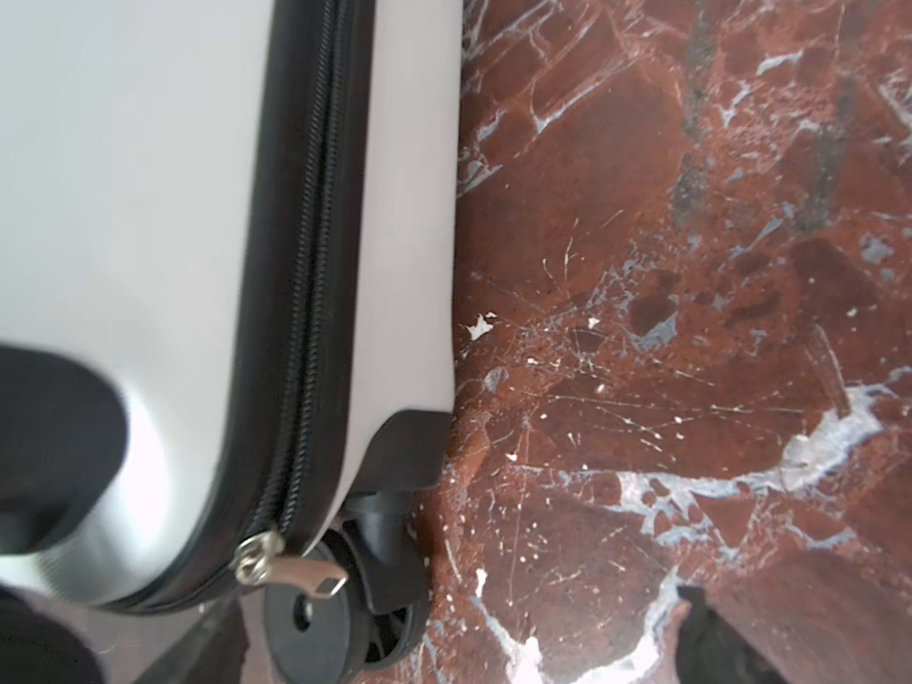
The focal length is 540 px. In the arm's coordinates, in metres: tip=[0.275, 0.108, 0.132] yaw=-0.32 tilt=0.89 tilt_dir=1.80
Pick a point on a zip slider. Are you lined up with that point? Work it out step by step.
Zip slider: pixel (260, 563)
Going straight down, the gripper lands at: (632, 544)
Gap right in the picture ≈ -0.065 m
Gap up in the picture ≈ 0.004 m
Picture right, in the arm's axes = (cos(yaw), sin(yaw)) = (cos(-0.32), sin(-0.32)) = (0.949, -0.315)
Picture up, in the arm's axes = (-sin(yaw), cos(yaw)) = (0.315, 0.949)
Move = gap right · picture right + gap up · picture up = -0.065 · (0.949, -0.315) + 0.004 · (0.315, 0.949) = (-0.060, 0.024) m
Goal = tip + move = (0.275, 0.108) + (-0.060, 0.024) = (0.215, 0.132) m
Distance to move = √((-0.060)² + 0.024²) = 0.065 m
Lined up (within 0.02 m)? 0.065 ≥ 0.02, so no
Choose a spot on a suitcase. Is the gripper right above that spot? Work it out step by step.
Suitcase: pixel (83, 72)
Going straight down, the gripper lands at: (632, 544)
Gap right in the picture ≈ -0.057 m
Gap up in the picture ≈ 0.100 m
Picture right, in the arm's axes = (cos(yaw), sin(yaw)) = (cos(-0.32), sin(-0.32)) = (0.949, -0.315)
Picture up, in the arm's axes = (-sin(yaw), cos(yaw)) = (0.315, 0.949)
Move = gap right · picture right + gap up · picture up = -0.057 · (0.949, -0.315) + 0.100 · (0.315, 0.949) = (-0.023, 0.113) m
Goal = tip + move = (0.275, 0.108) + (-0.023, 0.113) = (0.252, 0.221) m
Distance to move = √((-0.023)² + 0.113²) = 0.115 m
Lined up (within 0.02 m)? 0.115 ≥ 0.02, so no
